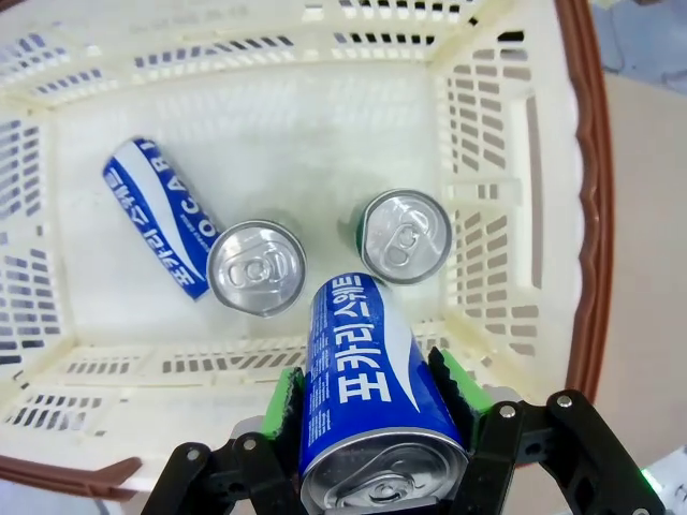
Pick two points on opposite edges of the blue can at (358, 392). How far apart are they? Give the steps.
True size ≈ 4.4 cm
Endpoints: (305, 394), (439, 391)
Size in the image = √((439 - 305)² + (394 - 391)²) = 134 px
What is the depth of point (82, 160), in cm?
29.4
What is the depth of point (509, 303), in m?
0.224
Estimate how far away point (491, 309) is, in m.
0.252
